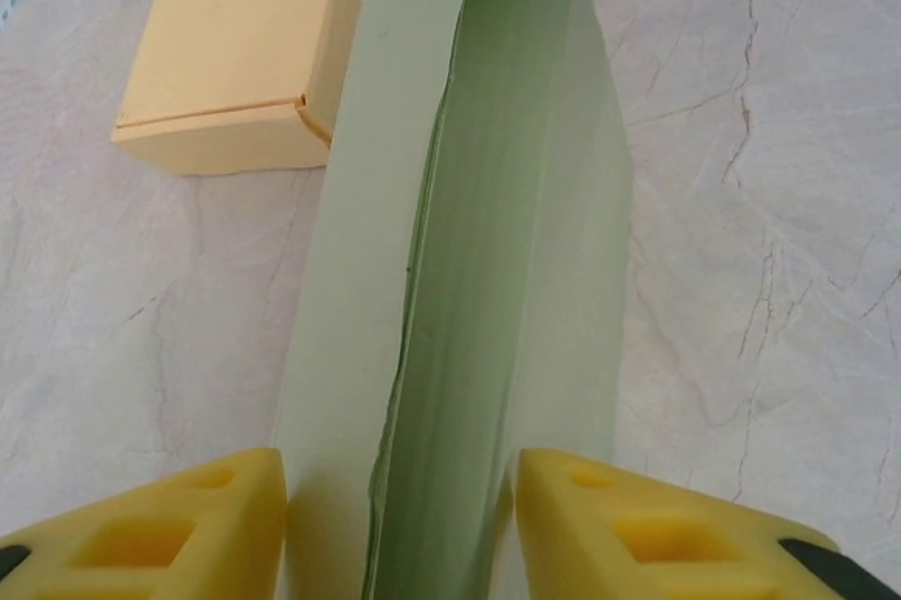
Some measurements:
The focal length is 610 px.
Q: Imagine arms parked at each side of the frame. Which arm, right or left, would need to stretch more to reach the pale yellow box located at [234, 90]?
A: right
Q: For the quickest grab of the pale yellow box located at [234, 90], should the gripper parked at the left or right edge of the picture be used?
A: left
